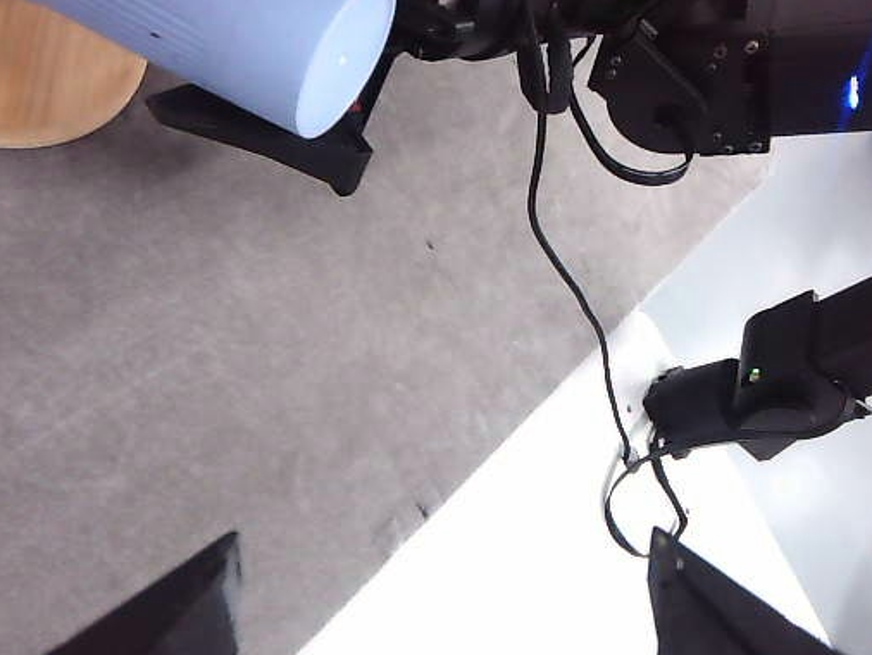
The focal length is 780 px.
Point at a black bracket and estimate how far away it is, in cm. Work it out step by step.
Location: (769, 388)
Edges: (792, 299), (845, 422)
Apparent size = sqrt((845 - 792)**2 + (422 - 299)**2) = 134 px
True size ~ 8.6 cm
Distance from the camera = focal length * true size / apparent size = 780 * 8.6 / 134 = 50.1 cm
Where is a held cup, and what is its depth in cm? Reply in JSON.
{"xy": [202, 26], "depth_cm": 23.8}
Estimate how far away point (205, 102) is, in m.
0.289
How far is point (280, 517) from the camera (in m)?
0.380
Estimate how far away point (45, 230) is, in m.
0.342
